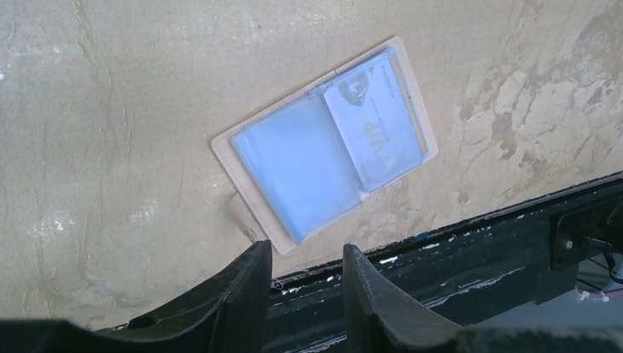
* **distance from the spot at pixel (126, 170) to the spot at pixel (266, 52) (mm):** 118
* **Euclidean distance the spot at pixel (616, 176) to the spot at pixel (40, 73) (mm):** 552
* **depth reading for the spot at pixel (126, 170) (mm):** 236
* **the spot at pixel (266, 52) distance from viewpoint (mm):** 247
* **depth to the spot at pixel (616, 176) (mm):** 416
